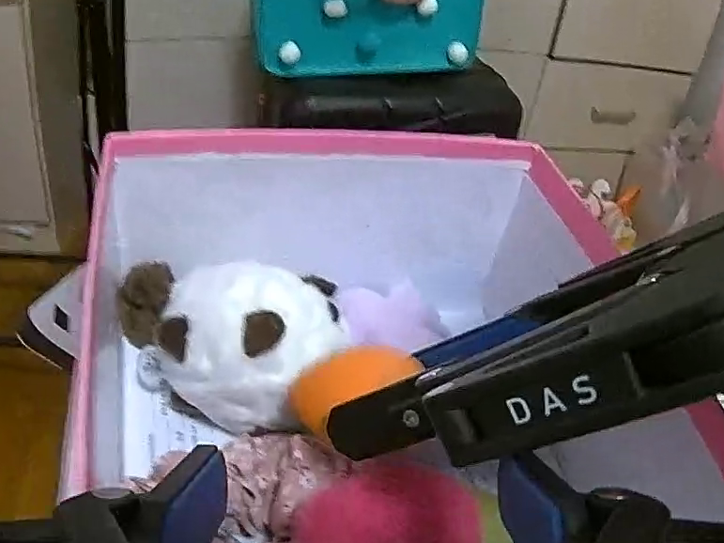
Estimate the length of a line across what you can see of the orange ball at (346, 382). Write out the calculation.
True size ≈ 4.2 cm
Edges: (299, 418), (394, 348)
Apparent size = sqrt((394 - 299)^2 + (418 - 348)^2) = 118 px
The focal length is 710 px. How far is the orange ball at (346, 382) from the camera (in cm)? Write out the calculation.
Distance = focal length * true size / apparent size = 710 * 4.2 / 118 = 25.3 cm
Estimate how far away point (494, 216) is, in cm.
35.7
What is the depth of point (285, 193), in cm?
32.7
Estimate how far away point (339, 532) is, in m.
0.212
